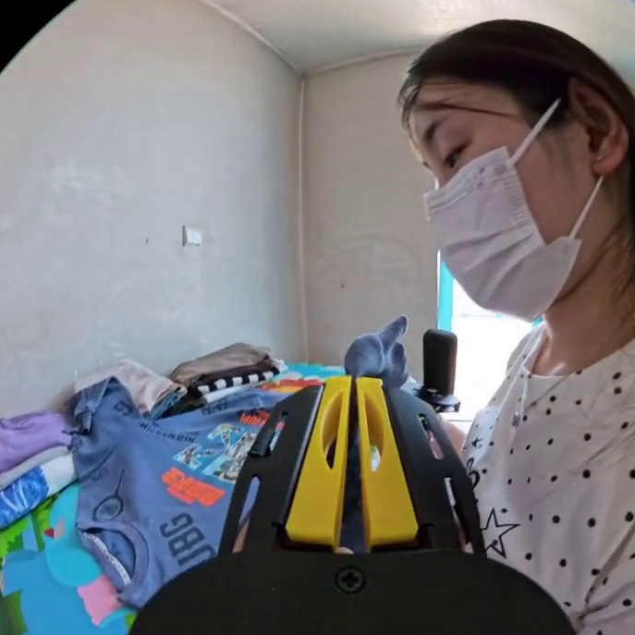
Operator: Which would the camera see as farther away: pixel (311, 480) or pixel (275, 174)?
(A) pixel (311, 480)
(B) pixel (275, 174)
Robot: (B) pixel (275, 174)
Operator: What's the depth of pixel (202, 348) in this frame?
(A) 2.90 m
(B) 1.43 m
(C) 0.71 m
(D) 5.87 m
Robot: (B) 1.43 m
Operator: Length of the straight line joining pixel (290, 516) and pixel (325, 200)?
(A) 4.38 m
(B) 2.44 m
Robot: (B) 2.44 m
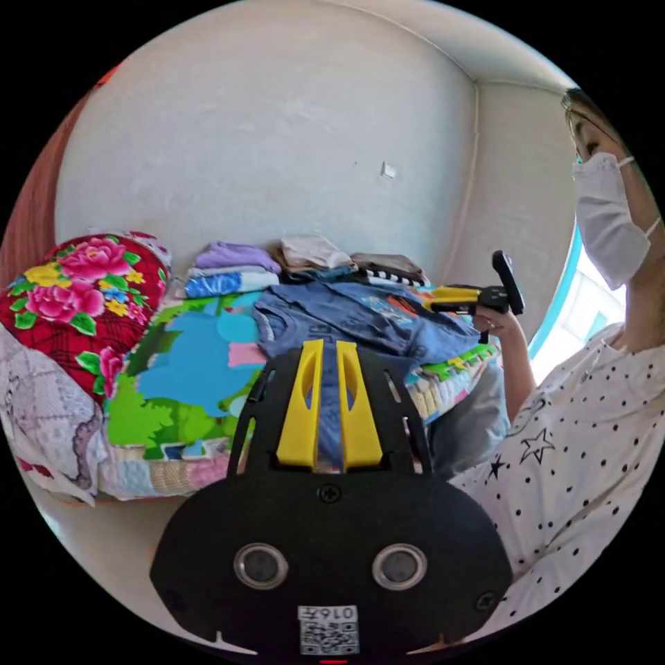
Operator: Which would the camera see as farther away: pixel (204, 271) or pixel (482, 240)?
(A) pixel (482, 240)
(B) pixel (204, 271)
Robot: (A) pixel (482, 240)
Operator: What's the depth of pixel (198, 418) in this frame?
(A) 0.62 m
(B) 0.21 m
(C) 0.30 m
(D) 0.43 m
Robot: (C) 0.30 m
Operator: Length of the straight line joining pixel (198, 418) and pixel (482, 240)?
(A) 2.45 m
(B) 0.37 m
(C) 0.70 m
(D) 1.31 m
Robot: (A) 2.45 m
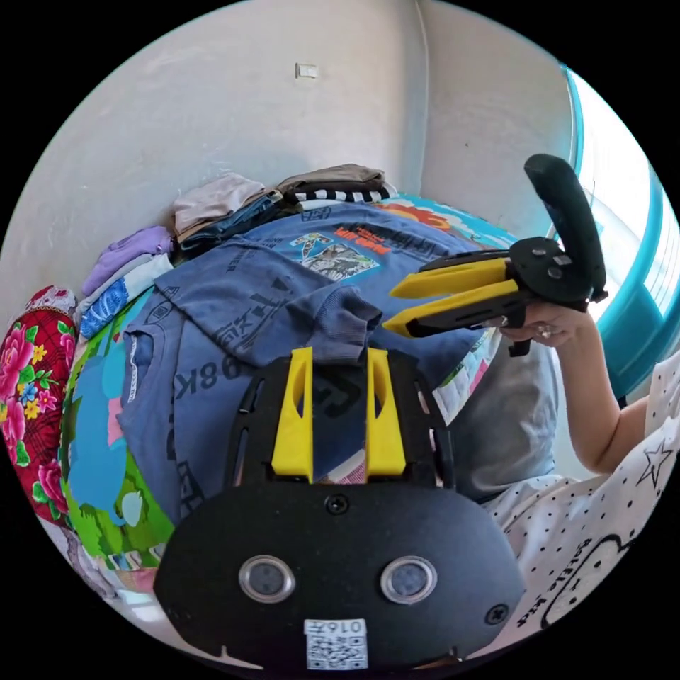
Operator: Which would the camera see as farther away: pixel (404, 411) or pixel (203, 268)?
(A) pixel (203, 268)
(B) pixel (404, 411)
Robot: (A) pixel (203, 268)
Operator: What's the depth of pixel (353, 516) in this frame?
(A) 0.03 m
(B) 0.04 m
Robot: (B) 0.04 m
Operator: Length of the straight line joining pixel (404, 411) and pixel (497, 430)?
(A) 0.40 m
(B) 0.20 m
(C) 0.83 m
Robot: (A) 0.40 m
